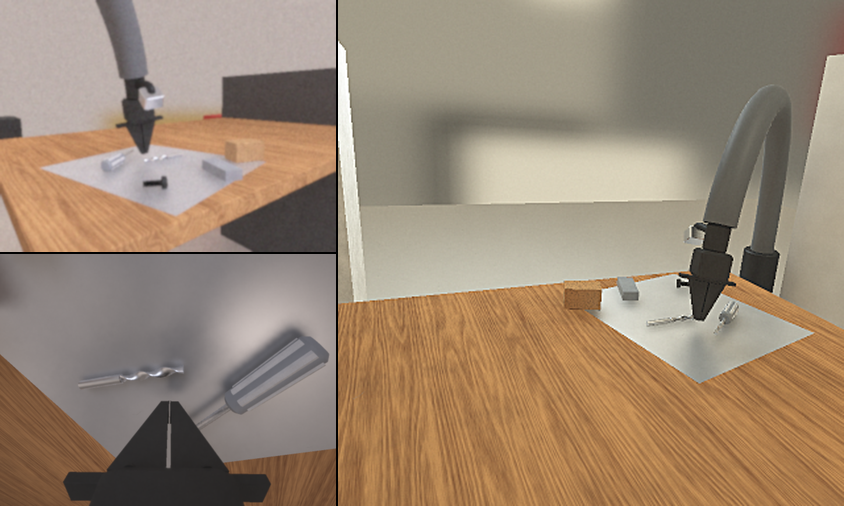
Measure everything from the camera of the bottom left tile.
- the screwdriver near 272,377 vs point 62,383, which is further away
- Point 62,383 lies farther out.
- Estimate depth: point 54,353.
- It's about 15.3cm away.
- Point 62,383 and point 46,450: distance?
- 16.0cm or so.
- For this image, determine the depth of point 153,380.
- Its depth is about 15.1cm.
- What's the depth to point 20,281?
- 12.2cm.
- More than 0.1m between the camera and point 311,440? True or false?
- True.
